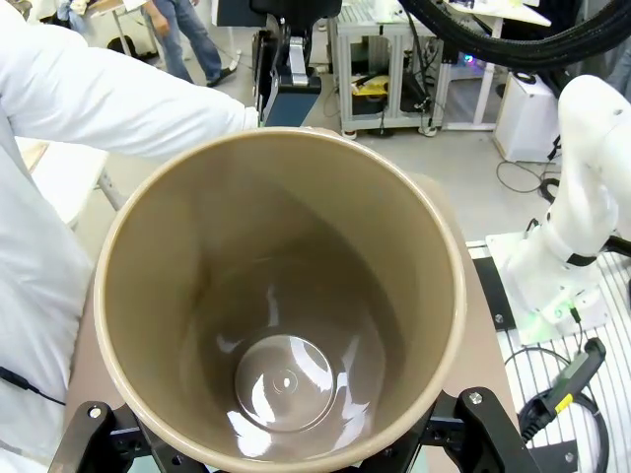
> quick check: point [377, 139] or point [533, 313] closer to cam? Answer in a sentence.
I'd say point [533, 313].
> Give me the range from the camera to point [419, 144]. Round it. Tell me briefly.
2.0 metres from the camera.
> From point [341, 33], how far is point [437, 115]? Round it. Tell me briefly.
0.8 metres or so.
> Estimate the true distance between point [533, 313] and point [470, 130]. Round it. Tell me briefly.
Around 1.9 metres, point to point.
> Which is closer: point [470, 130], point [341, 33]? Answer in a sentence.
Point [341, 33] is closer.
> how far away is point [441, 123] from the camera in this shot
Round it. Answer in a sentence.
It's about 2.1 metres away.
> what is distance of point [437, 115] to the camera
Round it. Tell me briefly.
Estimated at 1.9 metres.
